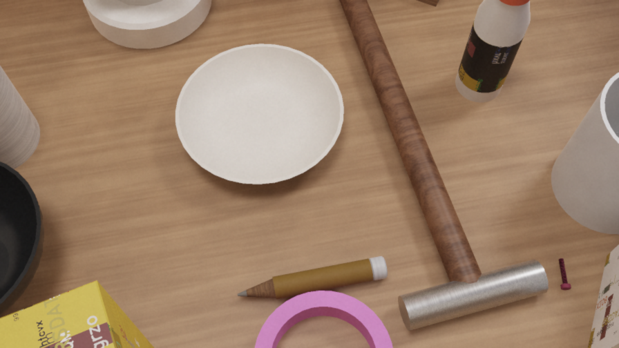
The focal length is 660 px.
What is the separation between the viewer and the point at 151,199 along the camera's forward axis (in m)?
0.553

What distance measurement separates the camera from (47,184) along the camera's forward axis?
560 mm

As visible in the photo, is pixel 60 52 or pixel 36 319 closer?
pixel 36 319

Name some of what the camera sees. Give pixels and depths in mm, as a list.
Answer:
- hammer (434,201): 524 mm
- marker (320,279): 501 mm
- bolt (564,275): 514 mm
- bowl (259,114): 589 mm

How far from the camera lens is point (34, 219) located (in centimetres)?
51.1

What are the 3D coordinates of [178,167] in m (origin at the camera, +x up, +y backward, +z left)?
(0.006, -0.568, 0.113)

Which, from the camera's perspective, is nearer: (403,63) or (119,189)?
(119,189)

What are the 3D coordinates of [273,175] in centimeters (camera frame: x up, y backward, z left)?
(-0.1, -54.6, 3.0)

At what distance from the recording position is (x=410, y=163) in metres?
0.545

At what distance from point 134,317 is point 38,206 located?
0.362 feet

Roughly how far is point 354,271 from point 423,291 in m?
0.054

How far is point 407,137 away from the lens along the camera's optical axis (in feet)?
1.815

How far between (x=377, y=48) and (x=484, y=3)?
0.111 m

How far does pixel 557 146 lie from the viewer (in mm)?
577

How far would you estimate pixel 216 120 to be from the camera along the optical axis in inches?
23.04

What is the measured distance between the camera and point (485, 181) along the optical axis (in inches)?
22.08

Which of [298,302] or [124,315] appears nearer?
[124,315]

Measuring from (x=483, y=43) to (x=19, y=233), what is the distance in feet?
1.332
